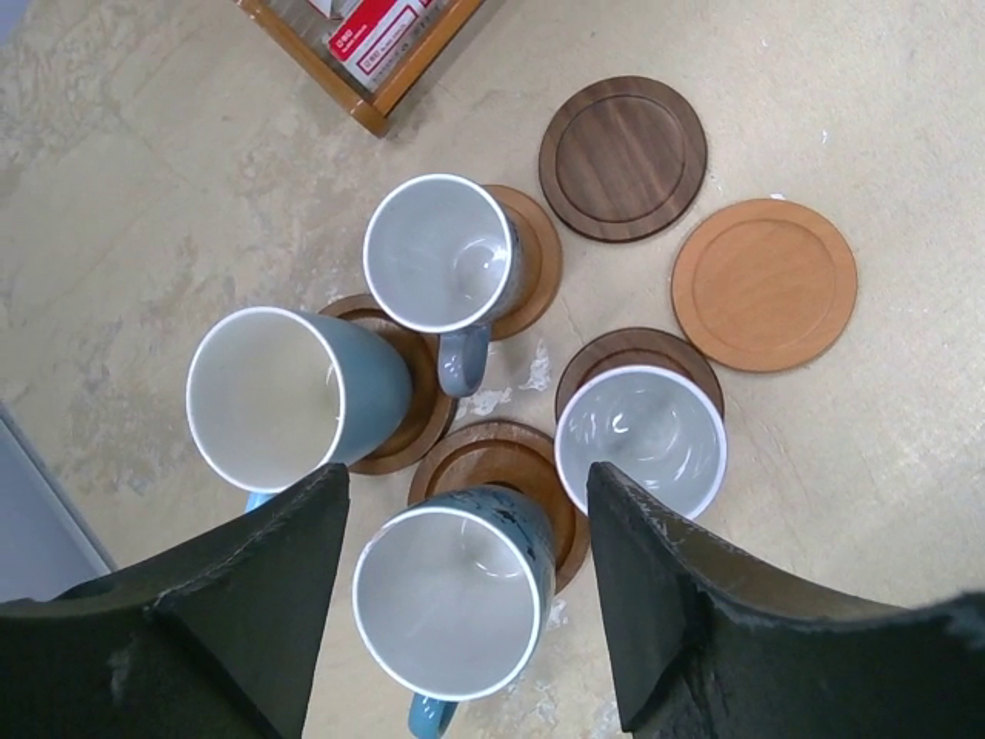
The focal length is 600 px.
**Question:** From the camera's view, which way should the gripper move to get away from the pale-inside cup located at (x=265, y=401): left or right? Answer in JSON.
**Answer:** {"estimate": "right"}

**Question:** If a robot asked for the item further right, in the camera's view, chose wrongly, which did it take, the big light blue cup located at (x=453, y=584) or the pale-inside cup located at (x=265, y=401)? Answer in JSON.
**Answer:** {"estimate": "the pale-inside cup"}

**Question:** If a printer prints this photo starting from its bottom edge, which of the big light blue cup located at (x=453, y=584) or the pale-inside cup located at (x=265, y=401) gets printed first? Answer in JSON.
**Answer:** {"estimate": "the big light blue cup"}

